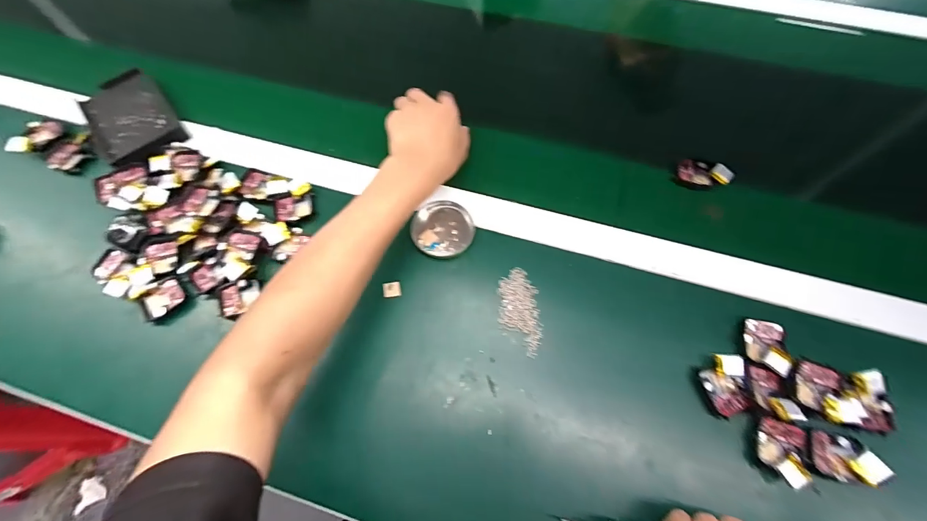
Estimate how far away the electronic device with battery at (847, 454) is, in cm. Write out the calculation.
Opposite edges: (810, 449), (894, 473)
Real span ≈ 7.6 cm
Apparent span = √((894 − 810)² + (473 − 449)²) = 87 px
Focal length ≈ 400 px
Distance from the camera = focal length × real span ÷ apparent span = 400 × 7.6 ÷ 87 = 34.9 cm
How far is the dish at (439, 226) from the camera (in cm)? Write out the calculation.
Opposite edges: (409, 229), (475, 229)
Real span ≈ 7.2 cm
Apparent span = 475 − 409 = 66 px
Distance from the camera = focal length × real span ÷ apparent span = 400 × 7.2 ÷ 66 = 43.6 cm
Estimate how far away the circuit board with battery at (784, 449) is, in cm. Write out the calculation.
Opposite edges: (795, 425), (795, 490)
Real span ≈ 5.6 cm
Apparent span = 490 − 425 = 65 px
Distance from the camera = focal length × real span ÷ apparent span = 400 × 5.6 ÷ 65 = 34.5 cm
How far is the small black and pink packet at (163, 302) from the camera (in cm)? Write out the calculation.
Opposite edges: (145, 315), (181, 285)
Real span ≈ 4.9 cm
Apparent span = √((181 − 145)² + (315 − 285)²) = 47 px
Distance from the camera = focal length × real span ÷ apparent span = 400 × 4.9 ÷ 47 = 41.7 cm
